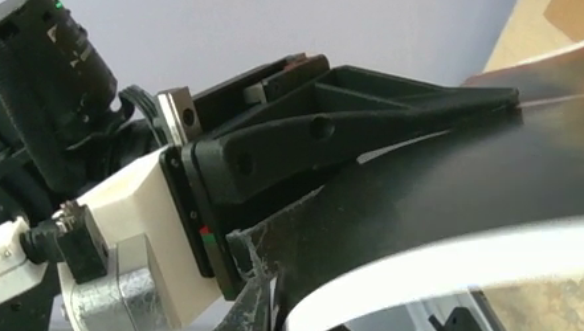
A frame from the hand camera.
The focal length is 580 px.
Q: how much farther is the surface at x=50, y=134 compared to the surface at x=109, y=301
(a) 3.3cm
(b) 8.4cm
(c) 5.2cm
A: b
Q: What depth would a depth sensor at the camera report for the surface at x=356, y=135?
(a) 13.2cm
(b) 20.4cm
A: b
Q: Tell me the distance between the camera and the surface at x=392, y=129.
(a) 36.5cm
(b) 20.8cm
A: b
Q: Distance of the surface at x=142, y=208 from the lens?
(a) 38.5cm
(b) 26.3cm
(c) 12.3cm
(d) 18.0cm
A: d
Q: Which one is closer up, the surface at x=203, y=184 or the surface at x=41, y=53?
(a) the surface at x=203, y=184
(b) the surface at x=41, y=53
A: a
